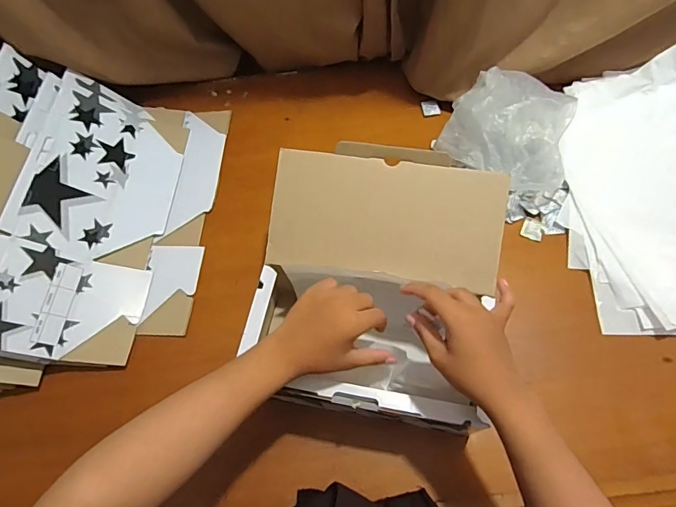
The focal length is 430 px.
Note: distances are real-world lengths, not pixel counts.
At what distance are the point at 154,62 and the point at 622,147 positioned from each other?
0.80 meters

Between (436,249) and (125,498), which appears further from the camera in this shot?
(436,249)

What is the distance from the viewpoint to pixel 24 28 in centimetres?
61.9

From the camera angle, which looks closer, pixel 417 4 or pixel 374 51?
pixel 417 4

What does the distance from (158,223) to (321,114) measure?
0.34 meters

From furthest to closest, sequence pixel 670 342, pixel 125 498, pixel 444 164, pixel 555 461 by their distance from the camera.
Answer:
1. pixel 670 342
2. pixel 444 164
3. pixel 555 461
4. pixel 125 498

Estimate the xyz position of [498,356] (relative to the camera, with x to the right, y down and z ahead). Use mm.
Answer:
(140, 90, 378)

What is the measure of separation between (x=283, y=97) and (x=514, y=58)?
39.9 centimetres

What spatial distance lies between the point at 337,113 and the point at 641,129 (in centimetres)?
49.4

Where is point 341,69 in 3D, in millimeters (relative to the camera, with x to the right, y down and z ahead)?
(7, -354, 831)

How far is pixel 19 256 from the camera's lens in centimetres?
56.5

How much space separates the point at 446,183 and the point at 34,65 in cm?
64.5

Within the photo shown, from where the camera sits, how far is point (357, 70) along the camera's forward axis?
0.82 meters

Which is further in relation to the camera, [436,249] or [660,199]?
[660,199]

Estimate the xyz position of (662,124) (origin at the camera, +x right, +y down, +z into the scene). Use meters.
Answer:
(0.506, -0.201, 0.672)

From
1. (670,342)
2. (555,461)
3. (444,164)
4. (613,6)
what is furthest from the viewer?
(613,6)

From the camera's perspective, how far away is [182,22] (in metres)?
0.72

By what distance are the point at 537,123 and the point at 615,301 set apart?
265mm

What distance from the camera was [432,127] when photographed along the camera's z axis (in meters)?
0.73

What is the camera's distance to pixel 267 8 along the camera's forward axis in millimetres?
658

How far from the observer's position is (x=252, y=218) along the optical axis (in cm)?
68.2

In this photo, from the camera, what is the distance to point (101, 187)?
66.5 cm

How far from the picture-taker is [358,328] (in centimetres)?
42.8
